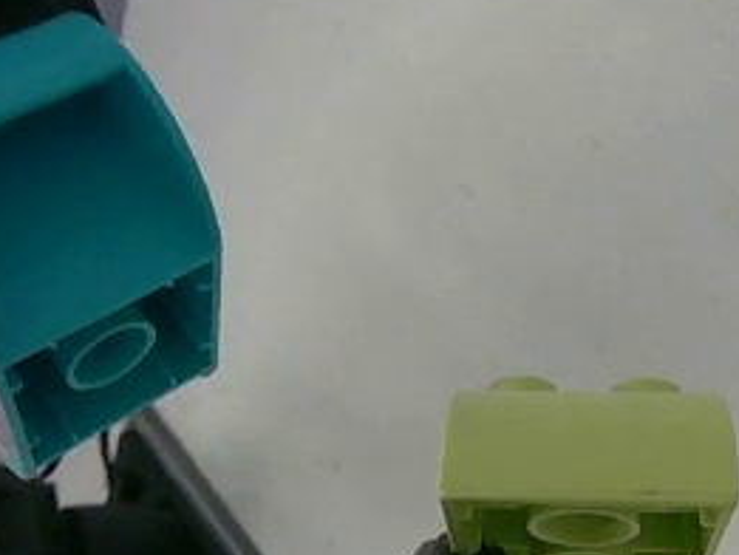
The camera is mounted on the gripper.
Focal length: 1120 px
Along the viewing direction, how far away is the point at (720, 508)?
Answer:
Somewhere near 11.8 cm.
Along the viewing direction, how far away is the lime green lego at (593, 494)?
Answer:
Somewhere near 12.0 cm.
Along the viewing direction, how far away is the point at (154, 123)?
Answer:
Somewhere near 13.5 cm.
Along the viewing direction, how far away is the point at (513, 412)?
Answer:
Somewhere near 12.8 cm.
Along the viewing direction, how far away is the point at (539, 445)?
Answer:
Somewhere near 12.5 cm.
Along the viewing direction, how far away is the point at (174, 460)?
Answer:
Somewhere near 70.1 cm.
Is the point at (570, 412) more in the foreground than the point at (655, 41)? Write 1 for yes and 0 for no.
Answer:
1
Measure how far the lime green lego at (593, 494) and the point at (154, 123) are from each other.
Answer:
I'd say 6.6 cm.
